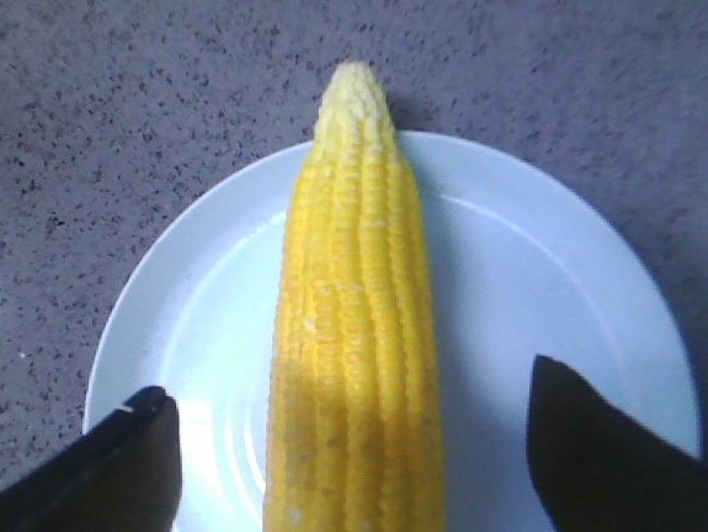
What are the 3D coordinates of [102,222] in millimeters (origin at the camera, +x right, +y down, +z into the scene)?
(-97, -17, 235)

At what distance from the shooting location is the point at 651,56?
0.695 ft

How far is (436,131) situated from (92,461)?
0.549 ft

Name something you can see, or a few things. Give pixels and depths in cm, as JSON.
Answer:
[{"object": "plate", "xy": [535, 262], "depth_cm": 19.7}, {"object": "corn", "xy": [356, 350], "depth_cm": 15.9}]

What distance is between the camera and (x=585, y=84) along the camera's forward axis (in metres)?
0.213

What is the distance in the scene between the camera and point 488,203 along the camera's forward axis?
201mm

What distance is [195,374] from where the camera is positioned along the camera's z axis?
0.212 metres

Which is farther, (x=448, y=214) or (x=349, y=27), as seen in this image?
(x=349, y=27)

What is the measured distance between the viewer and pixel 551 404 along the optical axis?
0.107 m

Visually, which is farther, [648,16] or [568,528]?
[648,16]

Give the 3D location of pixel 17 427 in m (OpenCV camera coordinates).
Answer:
(-0.123, 0.059, 0.224)

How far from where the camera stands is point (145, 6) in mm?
252

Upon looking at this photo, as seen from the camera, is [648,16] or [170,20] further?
[170,20]

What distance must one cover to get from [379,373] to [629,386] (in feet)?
0.257

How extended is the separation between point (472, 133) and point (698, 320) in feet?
0.311

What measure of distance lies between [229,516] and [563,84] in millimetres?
186

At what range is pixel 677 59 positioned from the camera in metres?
0.210

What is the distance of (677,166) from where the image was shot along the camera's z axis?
203 mm
